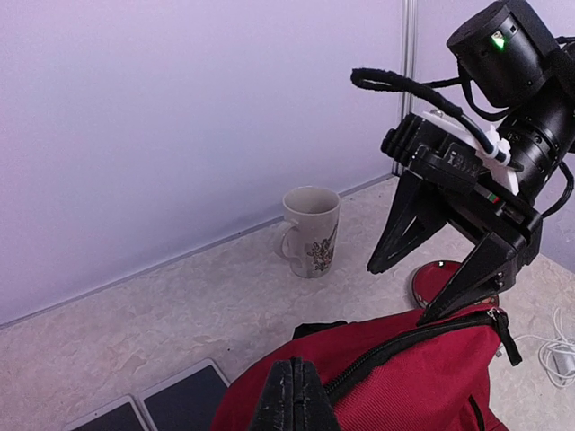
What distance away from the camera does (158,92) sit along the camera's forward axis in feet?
1.56

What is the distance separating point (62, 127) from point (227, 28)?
327mm

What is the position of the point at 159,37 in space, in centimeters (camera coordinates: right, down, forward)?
(-21.0, -29.2, 43.2)

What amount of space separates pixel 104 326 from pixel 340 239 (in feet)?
1.57

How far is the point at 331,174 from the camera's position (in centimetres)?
78.2

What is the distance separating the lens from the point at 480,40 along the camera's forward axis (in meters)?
0.15

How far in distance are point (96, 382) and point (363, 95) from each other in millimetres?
804

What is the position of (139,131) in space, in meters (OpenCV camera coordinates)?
(-0.251, -0.143, 0.484)

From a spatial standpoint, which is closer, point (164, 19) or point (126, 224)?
point (164, 19)

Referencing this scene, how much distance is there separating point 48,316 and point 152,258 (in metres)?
0.25

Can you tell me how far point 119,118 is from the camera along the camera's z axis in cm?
45.5

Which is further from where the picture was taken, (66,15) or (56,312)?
(56,312)

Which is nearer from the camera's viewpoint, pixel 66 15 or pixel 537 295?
pixel 66 15

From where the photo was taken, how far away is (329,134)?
2.373 feet

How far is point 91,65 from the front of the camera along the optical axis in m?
0.39

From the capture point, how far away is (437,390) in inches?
5.80

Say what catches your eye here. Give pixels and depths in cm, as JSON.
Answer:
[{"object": "flowered mug", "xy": [310, 232], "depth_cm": 48.4}, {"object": "main zipper", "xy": [404, 346], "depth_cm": 15.5}]

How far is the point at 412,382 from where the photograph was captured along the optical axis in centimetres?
14.2
